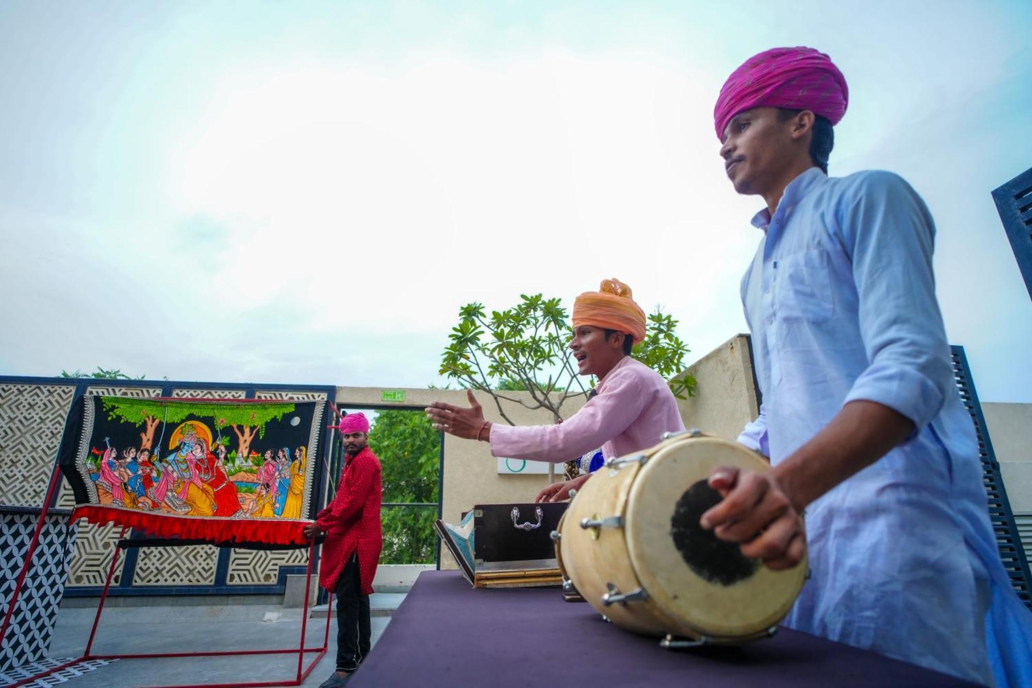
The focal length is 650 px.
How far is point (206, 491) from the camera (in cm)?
348.3
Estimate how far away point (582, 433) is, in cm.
165.5
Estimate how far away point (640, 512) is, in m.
1.109
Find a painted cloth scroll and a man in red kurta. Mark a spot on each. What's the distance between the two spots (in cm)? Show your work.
Painted cloth scroll: pixel (195, 466), depth: about 353.5 cm
Man in red kurta: pixel (352, 545), depth: about 340.2 cm
Offset in the image plane: about 97.5 cm
Depth offset = 353.5 - 340.2 = 13.3 cm
Total distance = sqrt(offset in the image plane^2 + depth offset^2) = sqrt(97.5^2 + 13.3^2) = 98.4 cm
